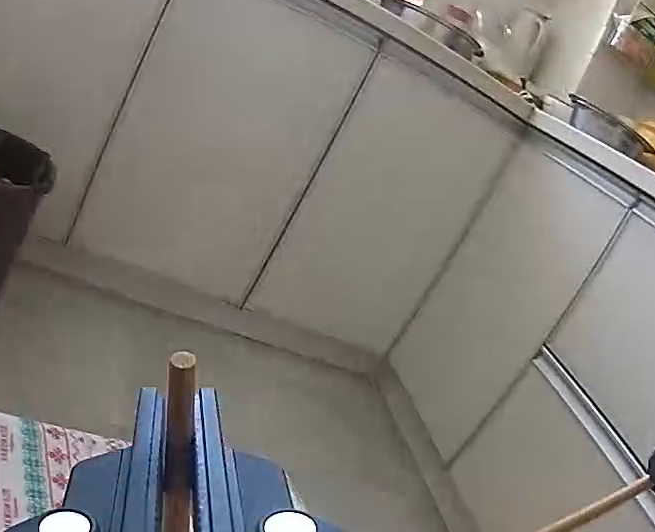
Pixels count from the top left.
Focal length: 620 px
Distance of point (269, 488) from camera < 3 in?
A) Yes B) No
B

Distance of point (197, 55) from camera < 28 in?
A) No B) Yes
A

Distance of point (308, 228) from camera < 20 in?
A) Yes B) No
B

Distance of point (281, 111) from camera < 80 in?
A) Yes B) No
A

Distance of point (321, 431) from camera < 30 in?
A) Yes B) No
B

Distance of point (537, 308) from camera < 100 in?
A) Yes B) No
A

